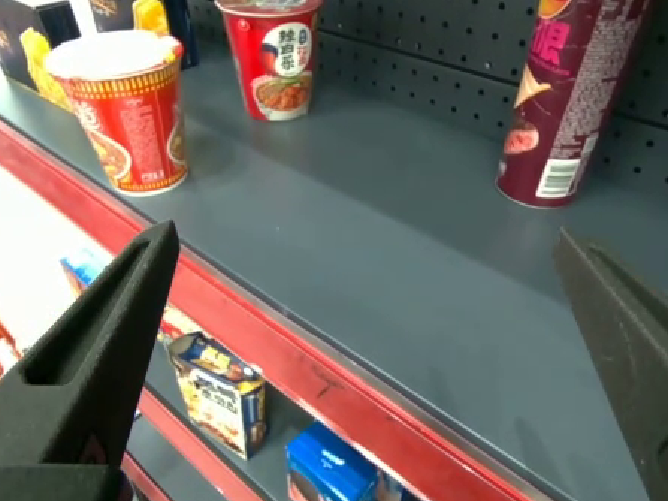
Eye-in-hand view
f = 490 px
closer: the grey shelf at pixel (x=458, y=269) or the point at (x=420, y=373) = The point at (x=420, y=373)
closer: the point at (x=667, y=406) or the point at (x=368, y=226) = The point at (x=667, y=406)
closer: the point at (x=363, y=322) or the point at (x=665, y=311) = The point at (x=665, y=311)
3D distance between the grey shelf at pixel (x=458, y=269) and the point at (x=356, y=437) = 145 millimeters
